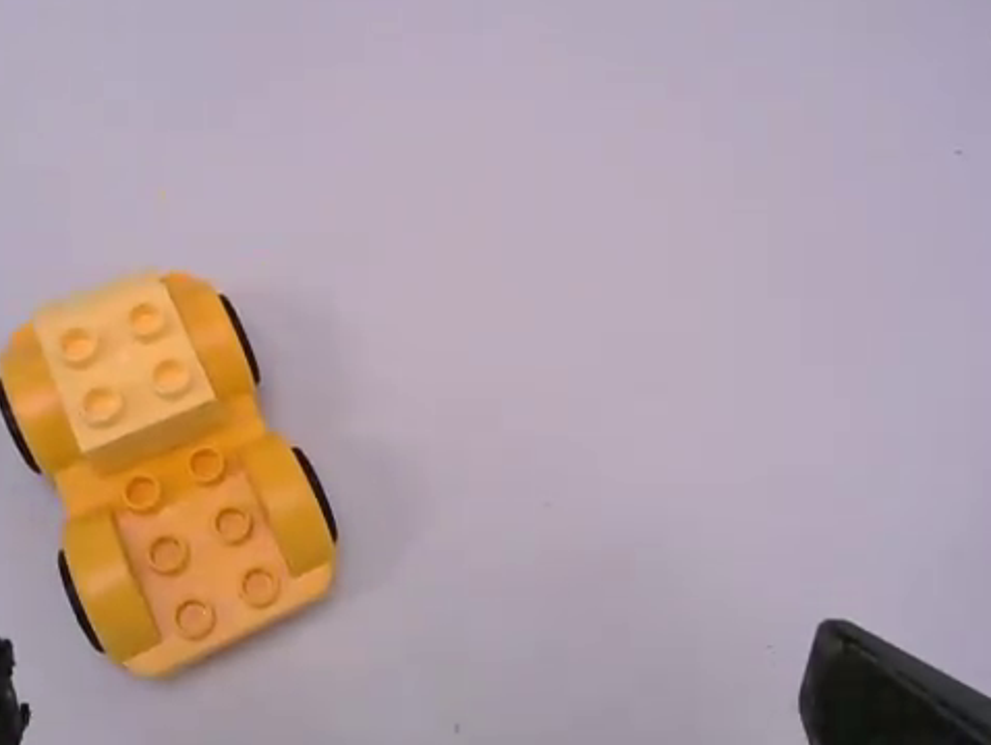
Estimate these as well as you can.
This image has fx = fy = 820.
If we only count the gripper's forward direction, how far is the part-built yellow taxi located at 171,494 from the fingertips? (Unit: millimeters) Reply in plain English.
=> The approach-axis offset between the TCP and the part-built yellow taxi located at 171,494 is 90 millimeters.
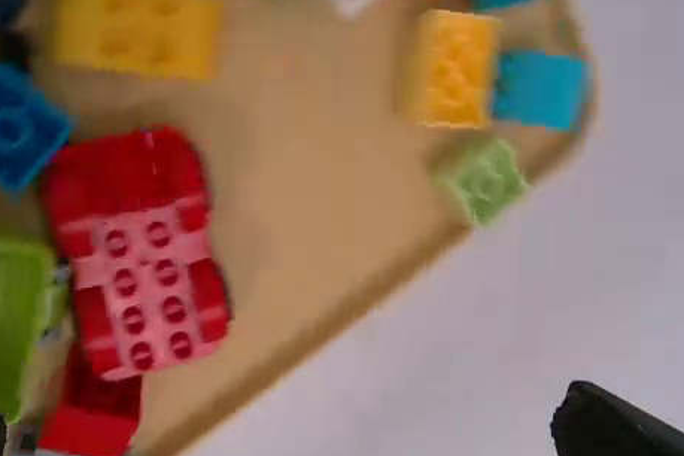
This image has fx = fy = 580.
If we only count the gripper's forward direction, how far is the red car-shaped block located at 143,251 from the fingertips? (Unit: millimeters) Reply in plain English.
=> The approach-axis offset between the TCP and the red car-shaped block located at 143,251 is 119 millimeters.
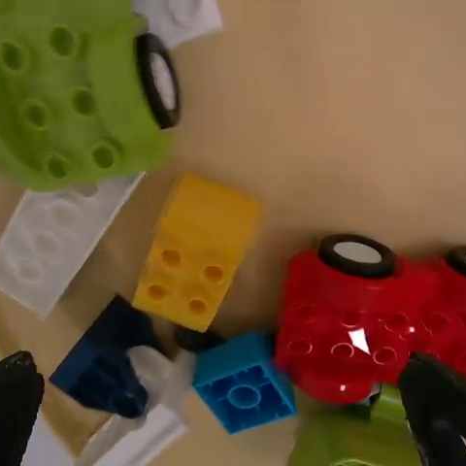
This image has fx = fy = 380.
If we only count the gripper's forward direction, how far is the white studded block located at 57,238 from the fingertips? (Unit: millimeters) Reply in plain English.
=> The approach-axis offset between the TCP and the white studded block located at 57,238 is 64 millimeters.
